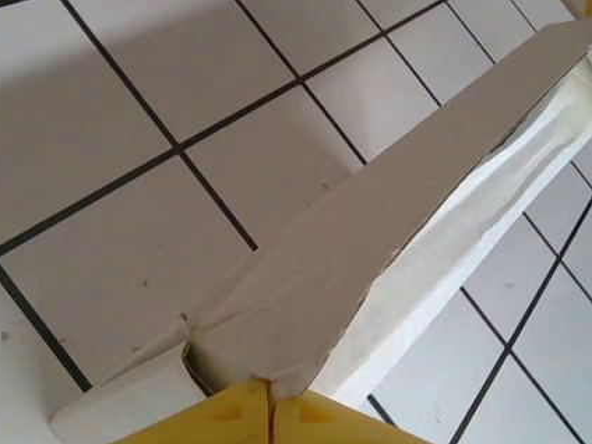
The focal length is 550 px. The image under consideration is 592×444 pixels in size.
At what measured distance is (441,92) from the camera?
1.319 ft

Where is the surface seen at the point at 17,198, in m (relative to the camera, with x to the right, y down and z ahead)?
(-0.112, -0.009, 0.213)

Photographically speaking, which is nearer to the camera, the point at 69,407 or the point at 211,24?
the point at 69,407

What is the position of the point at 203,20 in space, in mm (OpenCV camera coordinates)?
(-52, -113, 304)

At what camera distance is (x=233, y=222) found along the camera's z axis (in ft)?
0.87

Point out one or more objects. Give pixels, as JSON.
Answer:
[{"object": "box", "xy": [398, 239]}]

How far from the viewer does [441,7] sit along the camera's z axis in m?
0.45

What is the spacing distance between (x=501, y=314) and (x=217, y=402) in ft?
0.97

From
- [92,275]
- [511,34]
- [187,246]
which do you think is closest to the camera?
[92,275]

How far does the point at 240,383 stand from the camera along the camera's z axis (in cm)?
9.1

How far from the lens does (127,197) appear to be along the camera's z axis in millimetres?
240

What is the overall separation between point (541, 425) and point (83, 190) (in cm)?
28.1

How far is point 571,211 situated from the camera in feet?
1.42

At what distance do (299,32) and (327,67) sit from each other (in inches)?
1.10

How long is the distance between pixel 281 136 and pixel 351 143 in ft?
0.16

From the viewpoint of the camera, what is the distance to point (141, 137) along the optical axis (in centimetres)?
25.5

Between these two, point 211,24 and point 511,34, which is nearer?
point 211,24

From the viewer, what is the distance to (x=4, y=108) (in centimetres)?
22.4
